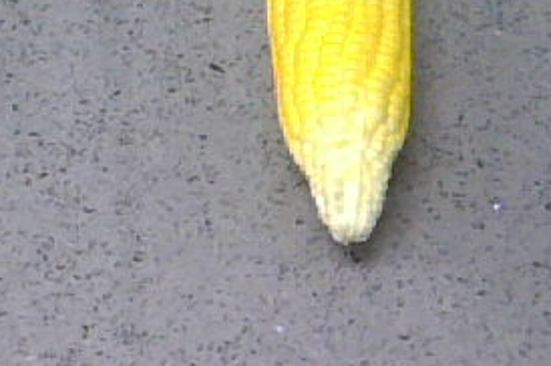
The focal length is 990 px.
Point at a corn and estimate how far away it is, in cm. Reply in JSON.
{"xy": [340, 13], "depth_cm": 31.6}
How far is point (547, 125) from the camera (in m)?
0.349
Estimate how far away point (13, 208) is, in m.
0.332
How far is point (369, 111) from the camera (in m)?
0.303
